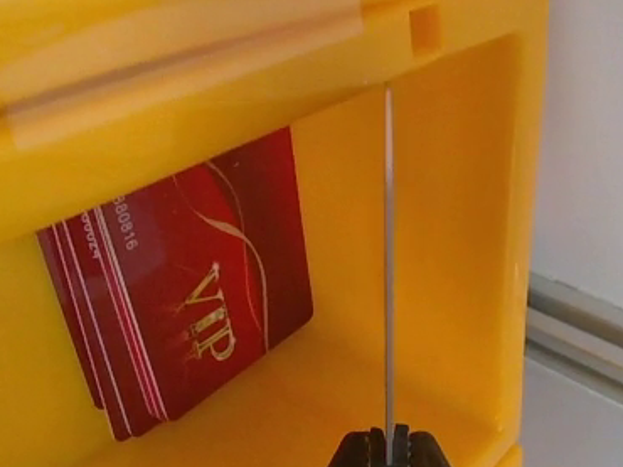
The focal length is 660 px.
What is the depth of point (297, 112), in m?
0.08
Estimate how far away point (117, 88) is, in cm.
6.2
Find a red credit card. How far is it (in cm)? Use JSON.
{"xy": [179, 277], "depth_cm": 15.5}
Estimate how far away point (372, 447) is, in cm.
8.4
